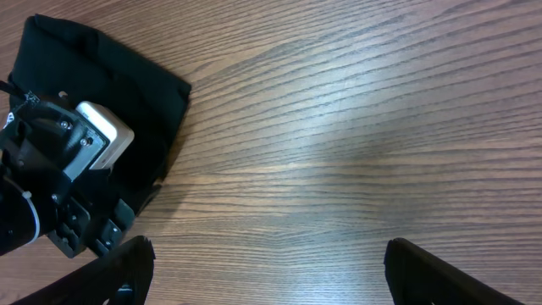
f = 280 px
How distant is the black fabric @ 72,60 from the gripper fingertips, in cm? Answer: 35.5
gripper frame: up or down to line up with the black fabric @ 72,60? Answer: up
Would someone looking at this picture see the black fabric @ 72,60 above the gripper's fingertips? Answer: yes
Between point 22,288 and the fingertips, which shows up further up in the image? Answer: the fingertips
